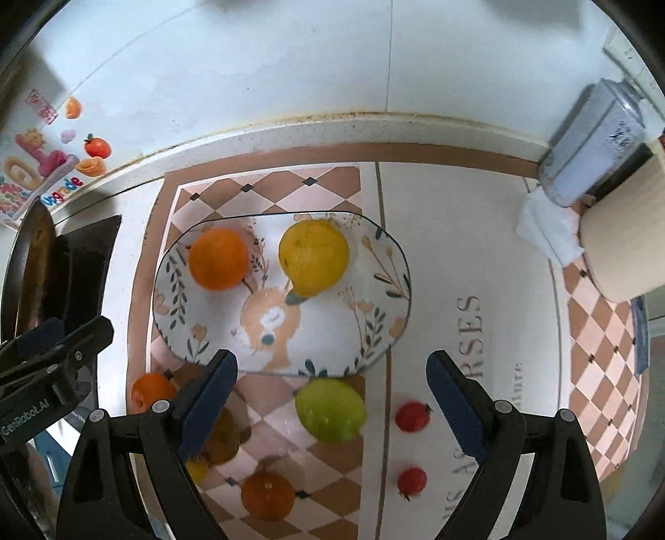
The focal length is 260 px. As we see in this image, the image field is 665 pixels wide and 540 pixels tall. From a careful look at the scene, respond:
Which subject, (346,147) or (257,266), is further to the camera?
(346,147)

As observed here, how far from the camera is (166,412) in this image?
63 mm

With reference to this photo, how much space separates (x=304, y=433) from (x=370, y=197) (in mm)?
264

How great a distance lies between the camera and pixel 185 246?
26.7cm

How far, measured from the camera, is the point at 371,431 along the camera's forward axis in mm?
217

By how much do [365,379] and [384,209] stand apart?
18.2cm

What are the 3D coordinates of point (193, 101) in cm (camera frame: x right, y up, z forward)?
(-17.0, 22.3, 22.5)

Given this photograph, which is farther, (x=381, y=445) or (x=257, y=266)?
(x=257, y=266)

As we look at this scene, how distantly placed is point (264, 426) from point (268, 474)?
0.053 meters

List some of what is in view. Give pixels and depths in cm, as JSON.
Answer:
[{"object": "green lime", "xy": [330, 408], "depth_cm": 18.2}, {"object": "orange", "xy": [218, 258], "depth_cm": 22.0}, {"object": "plate", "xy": [374, 332], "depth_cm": 22.9}, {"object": "lemon", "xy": [314, 256], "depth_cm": 20.3}]

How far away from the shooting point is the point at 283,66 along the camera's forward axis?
7.79 inches

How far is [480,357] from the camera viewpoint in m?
0.224

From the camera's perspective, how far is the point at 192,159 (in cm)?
31.3

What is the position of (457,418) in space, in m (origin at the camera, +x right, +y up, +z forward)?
(0.046, -0.049, 0.075)

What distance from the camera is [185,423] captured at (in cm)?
6.2

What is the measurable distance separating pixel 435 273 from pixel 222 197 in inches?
10.96

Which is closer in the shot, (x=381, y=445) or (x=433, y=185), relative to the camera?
(x=381, y=445)

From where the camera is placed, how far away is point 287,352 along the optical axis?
0.234 metres
